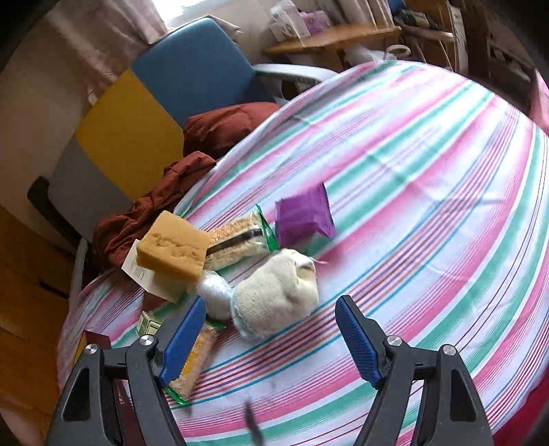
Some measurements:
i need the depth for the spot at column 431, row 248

That's 14.7 cm.

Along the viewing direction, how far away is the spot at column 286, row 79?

51.7 cm or so.

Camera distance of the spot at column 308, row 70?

The depth is 44.1 cm.

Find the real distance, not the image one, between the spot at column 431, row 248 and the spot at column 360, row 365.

Roughly 13.7 cm in a straight line.

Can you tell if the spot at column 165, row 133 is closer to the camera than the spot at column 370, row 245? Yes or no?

no

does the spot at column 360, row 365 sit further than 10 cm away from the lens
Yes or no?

no

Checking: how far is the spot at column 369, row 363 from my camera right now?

Approximately 6.5 cm.

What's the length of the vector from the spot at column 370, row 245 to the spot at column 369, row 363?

The distance is about 13.2 cm.

